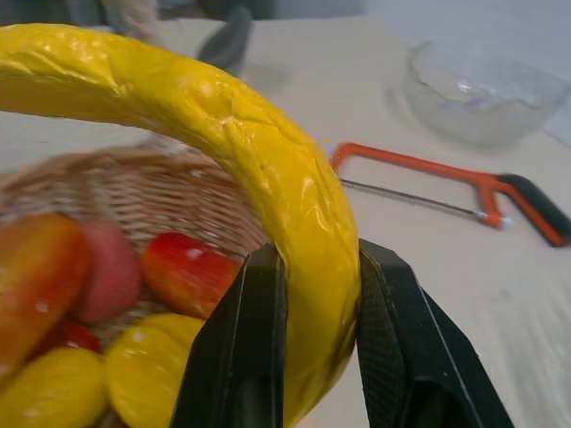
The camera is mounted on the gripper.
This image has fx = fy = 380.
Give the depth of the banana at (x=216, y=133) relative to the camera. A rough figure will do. 9 cm
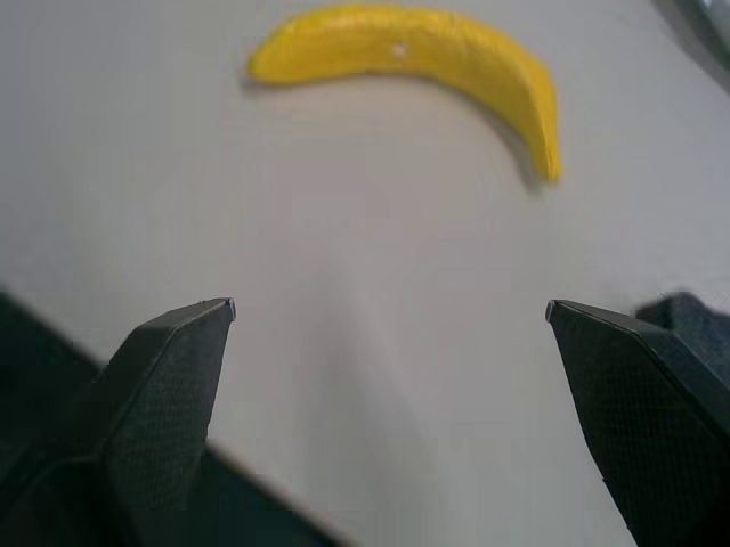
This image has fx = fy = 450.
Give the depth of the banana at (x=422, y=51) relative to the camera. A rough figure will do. 21 cm
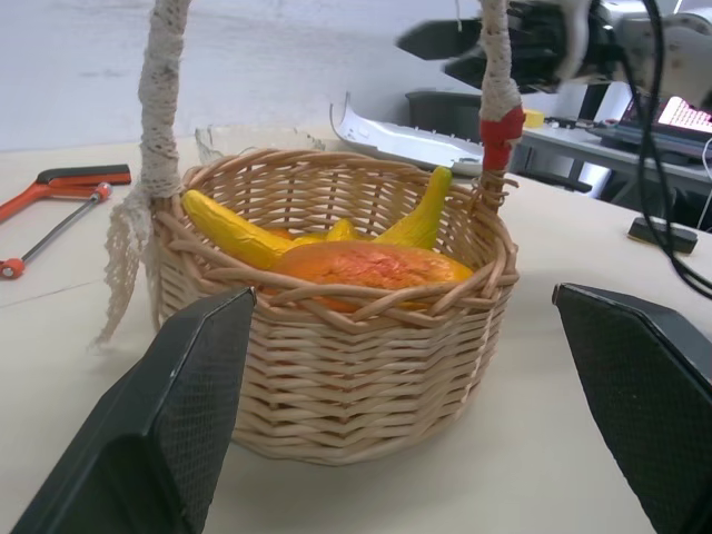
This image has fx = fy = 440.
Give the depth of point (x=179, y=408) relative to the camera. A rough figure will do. 6 cm
